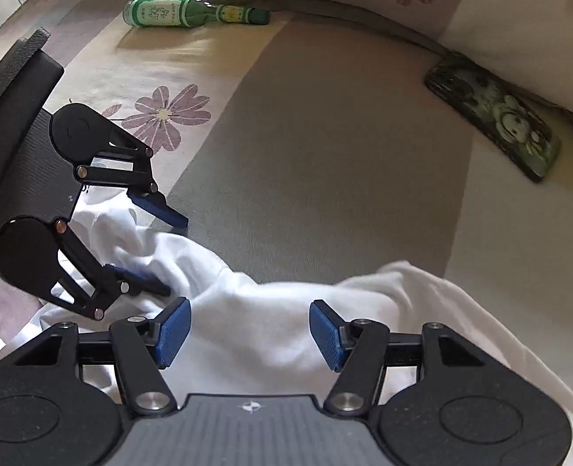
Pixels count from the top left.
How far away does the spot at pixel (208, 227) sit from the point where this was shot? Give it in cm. 25.9 cm
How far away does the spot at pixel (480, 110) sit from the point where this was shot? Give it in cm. 25.7 cm
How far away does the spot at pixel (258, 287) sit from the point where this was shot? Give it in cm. 18.7 cm
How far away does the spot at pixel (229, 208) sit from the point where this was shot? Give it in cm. 26.4 cm
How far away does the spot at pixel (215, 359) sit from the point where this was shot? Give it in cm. 17.2 cm
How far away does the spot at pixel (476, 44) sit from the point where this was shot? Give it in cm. 24.3 cm
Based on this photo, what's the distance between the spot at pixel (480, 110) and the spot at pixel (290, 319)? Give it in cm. 25.7 cm
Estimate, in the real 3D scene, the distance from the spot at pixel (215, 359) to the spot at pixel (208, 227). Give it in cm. 11.8 cm
